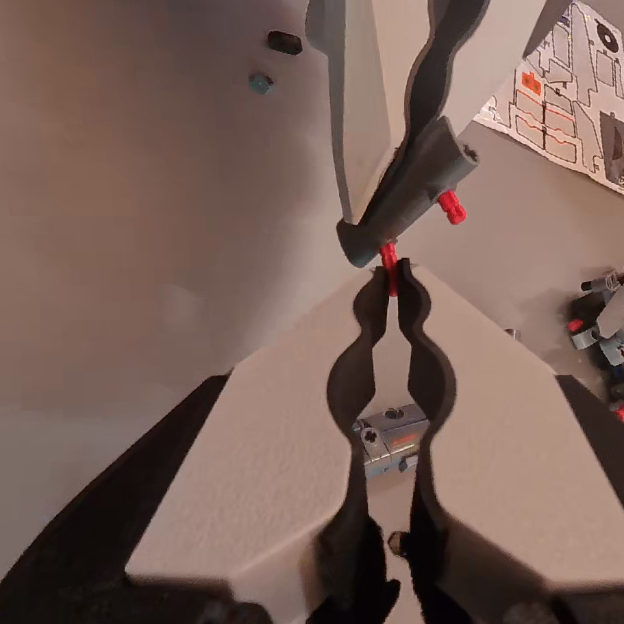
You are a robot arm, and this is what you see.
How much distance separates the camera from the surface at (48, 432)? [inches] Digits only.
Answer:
7.2
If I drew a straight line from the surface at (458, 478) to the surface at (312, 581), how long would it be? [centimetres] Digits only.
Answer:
2.3
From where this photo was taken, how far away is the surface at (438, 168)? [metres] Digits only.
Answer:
0.134
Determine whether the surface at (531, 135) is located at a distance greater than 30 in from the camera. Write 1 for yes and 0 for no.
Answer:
0
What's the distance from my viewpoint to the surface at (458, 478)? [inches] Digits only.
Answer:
2.9
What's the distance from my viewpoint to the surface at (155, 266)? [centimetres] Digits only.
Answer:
20.9
